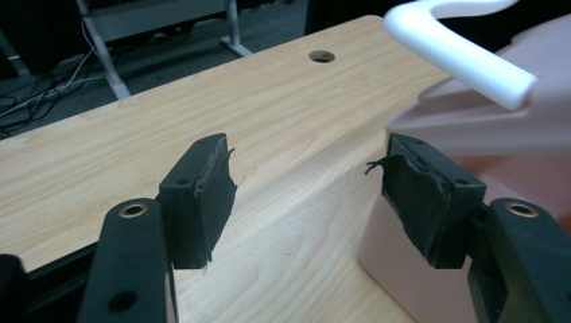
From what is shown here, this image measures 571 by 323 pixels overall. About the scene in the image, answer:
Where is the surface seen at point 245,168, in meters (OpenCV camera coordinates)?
(-0.048, 0.009, 0.354)

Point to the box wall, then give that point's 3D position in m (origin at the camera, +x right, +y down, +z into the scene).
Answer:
(404, 283), at (0.095, 0.097, 0.233)

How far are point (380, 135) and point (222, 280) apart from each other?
0.894 ft

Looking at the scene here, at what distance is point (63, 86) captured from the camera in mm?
1541

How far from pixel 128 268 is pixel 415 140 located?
0.09 m

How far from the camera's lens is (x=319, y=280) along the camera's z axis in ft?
0.87

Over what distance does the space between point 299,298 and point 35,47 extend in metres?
2.03

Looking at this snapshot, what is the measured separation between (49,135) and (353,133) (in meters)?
0.41

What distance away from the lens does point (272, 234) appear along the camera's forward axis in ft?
0.97

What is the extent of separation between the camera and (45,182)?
0.33 metres

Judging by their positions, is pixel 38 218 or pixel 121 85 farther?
pixel 121 85

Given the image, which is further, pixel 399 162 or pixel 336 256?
pixel 336 256

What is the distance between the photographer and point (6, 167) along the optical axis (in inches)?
13.65

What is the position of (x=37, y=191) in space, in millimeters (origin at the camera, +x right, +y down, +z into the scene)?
(-278, 33, 324)

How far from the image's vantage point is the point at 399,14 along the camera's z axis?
0.14 meters

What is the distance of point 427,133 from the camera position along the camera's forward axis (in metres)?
0.17

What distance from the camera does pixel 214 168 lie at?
89 mm

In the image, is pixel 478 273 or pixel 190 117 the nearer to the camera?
pixel 478 273
